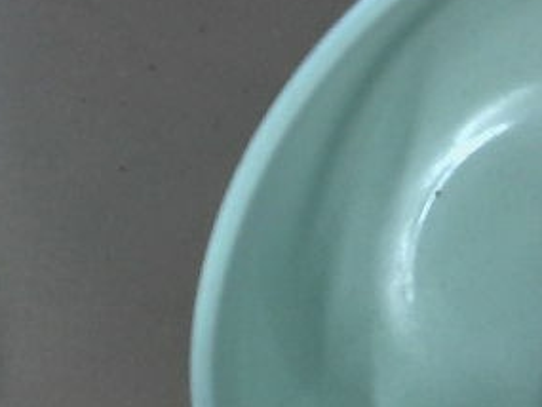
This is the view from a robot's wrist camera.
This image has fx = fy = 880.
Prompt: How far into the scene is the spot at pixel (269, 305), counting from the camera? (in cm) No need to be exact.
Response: 14 centimeters

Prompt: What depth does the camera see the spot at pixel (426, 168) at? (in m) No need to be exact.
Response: 0.16 meters

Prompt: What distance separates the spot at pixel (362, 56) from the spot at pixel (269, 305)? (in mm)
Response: 42 millimeters

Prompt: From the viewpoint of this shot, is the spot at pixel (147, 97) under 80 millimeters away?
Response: no

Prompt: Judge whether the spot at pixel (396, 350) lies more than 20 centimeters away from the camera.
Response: no

